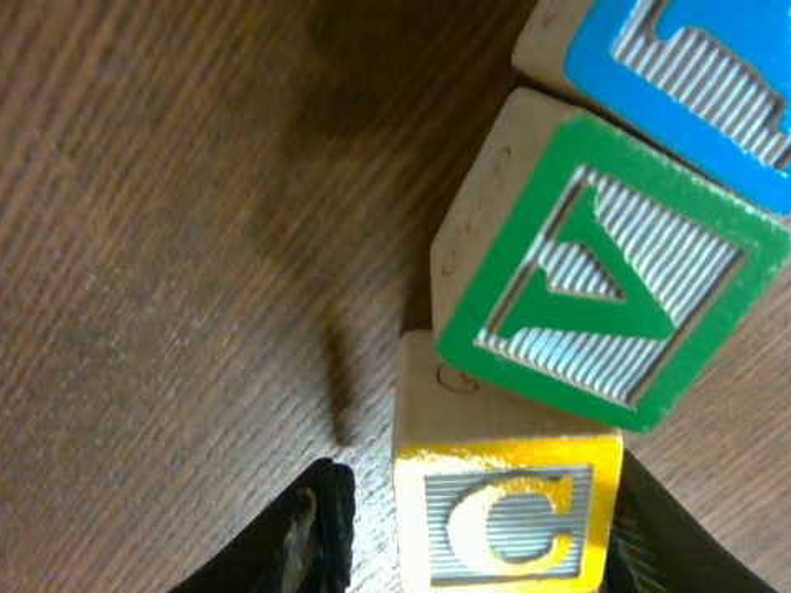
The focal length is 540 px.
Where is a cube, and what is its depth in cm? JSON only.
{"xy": [607, 262], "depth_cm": 5.7}
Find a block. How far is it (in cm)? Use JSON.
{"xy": [508, 466], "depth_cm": 6.9}
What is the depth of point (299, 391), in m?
0.097
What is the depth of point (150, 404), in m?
0.097
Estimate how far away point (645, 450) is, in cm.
10.8
